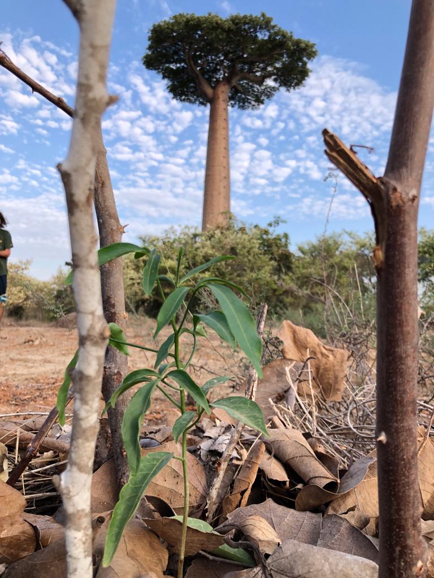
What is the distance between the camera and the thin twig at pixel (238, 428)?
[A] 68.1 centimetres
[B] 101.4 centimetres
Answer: A
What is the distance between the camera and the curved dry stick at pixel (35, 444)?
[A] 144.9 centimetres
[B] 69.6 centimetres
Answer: B
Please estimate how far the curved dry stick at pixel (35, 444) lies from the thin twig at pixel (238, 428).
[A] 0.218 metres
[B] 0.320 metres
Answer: A
